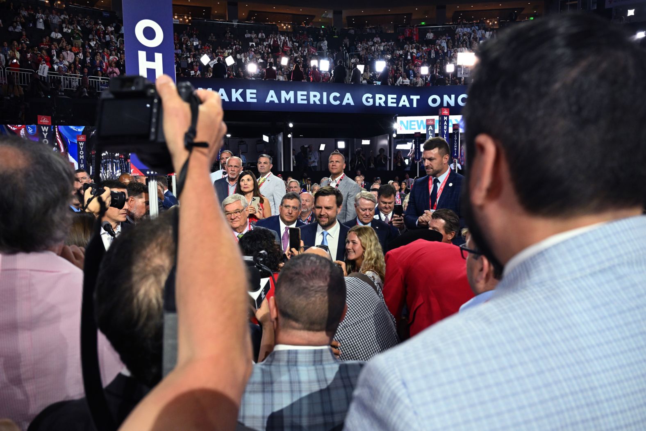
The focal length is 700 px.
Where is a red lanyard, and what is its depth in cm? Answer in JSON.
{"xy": [438, 190], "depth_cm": 420.3}
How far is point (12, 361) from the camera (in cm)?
176.9
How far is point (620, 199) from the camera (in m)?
1.475
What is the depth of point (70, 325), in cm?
180.8
